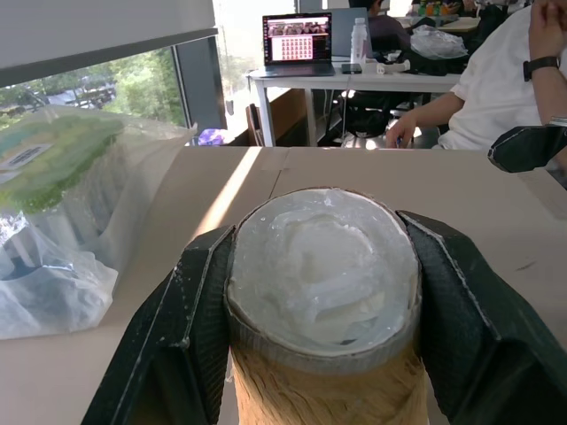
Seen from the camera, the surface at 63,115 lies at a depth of 45.2 centimetres.
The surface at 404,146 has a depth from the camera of 101.4 centimetres.
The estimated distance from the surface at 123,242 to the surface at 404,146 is 85.2 centimetres.
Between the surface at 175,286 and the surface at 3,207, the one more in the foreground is the surface at 175,286.
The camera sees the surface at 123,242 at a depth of 38.4 centimetres.
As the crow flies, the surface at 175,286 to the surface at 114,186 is 36.4 centimetres.
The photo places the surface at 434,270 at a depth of 7.2 centimetres.
